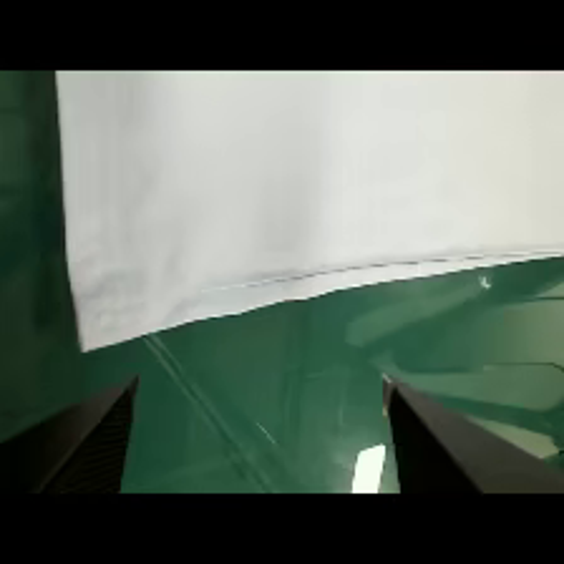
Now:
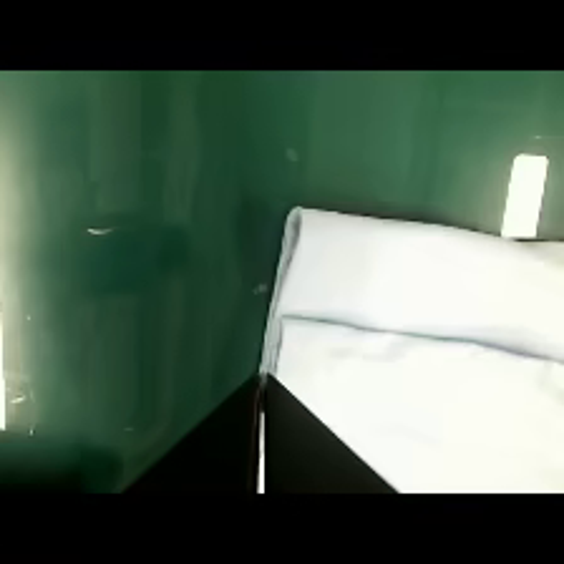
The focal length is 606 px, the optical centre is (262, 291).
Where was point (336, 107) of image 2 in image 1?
out of view
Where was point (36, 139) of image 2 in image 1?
out of view
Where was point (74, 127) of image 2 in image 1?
out of view
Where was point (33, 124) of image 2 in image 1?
out of view
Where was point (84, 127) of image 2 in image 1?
out of view
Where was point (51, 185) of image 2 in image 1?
out of view
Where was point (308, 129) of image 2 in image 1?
out of view
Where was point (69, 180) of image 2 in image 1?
out of view
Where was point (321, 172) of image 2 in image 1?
out of view
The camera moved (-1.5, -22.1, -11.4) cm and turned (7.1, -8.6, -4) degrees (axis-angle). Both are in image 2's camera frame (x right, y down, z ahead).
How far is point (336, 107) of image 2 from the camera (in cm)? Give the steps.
Match in image 1: out of view, so can't triangulate
Estimated depth: about 23.2 cm
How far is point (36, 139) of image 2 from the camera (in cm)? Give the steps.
Match in image 1: out of view, so can't triangulate
Estimated depth: about 20.7 cm
